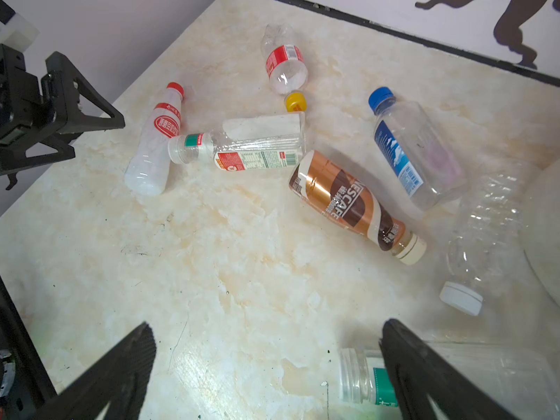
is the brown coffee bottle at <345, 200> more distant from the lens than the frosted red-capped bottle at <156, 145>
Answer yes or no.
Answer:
No
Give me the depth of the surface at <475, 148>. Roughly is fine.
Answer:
Depth: 32 cm.
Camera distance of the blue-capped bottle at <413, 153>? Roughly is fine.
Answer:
The camera is 28 cm from the blue-capped bottle at <413, 153>.
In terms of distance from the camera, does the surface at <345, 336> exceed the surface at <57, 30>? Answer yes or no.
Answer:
No
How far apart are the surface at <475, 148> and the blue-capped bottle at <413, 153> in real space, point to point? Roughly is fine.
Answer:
It comes to 11 cm.
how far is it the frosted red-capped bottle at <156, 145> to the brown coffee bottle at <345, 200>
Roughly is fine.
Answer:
It's about 28 cm.
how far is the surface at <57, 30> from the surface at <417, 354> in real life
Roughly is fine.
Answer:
~65 cm
